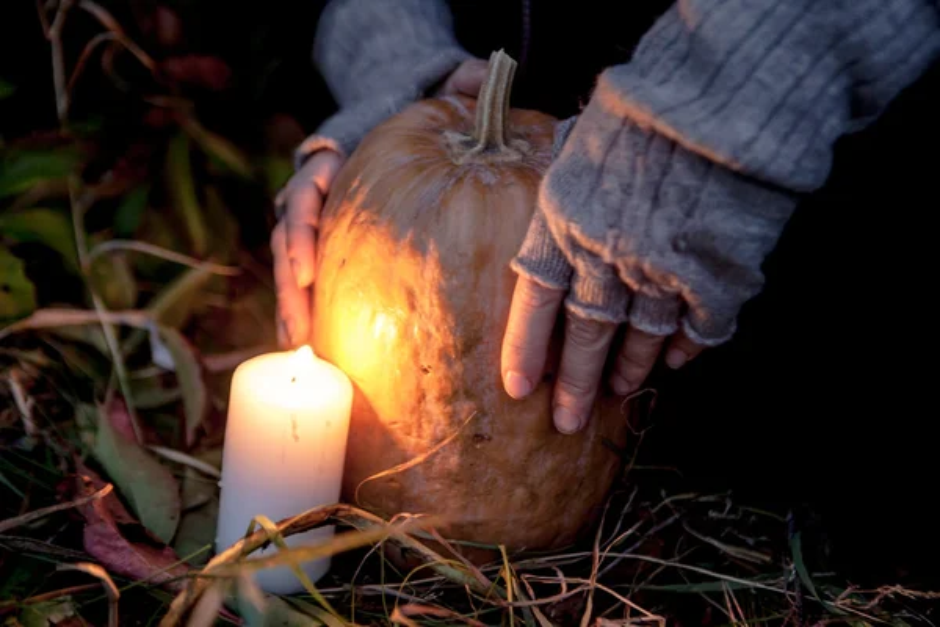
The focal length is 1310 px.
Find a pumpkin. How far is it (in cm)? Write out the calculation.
Location: (448, 328)
Edges: (415, 102), (486, 554)
Size in the image = √((486 − 415)² + (554 − 102)²) = 458 px
True size ≈ 23.6 cm
Distance = focal length × true size / size in the image = 1310 × 23.6 / 458 = 67.5 cm
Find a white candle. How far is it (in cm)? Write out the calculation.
Location: (282, 450)
Edges: (267, 588), (301, 347)
Size in the image = √((301 − 267)² + (588 − 347)²) = 243 px
True size ≈ 12.4 cm
Distance = focal length × true size / size in the image = 1310 × 12.4 / 243 = 66.8 cm
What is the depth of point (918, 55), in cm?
60.2
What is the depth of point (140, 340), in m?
0.855
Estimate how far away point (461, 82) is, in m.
0.774
